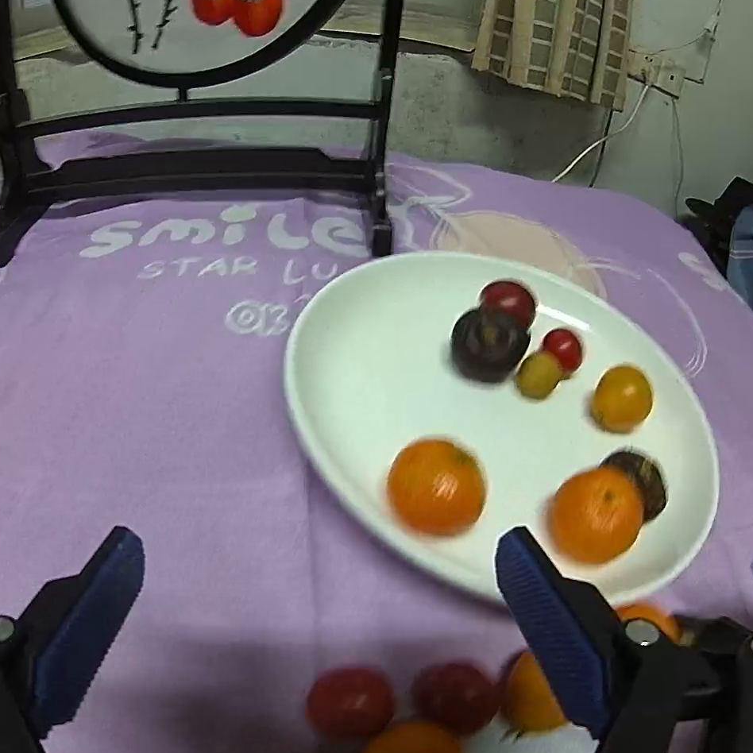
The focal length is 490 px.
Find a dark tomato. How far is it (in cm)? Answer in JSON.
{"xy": [350, 700], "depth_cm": 14.2}
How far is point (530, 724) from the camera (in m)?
0.138
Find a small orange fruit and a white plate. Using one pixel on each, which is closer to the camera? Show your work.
Small orange fruit: at (434, 479), depth ~ 18.9 cm
White plate: at (372, 382), depth ~ 27.2 cm
Depths: 18.9 < 27.2
Closer to the camera: small orange fruit
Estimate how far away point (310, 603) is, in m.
0.187
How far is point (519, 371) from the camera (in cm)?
27.0
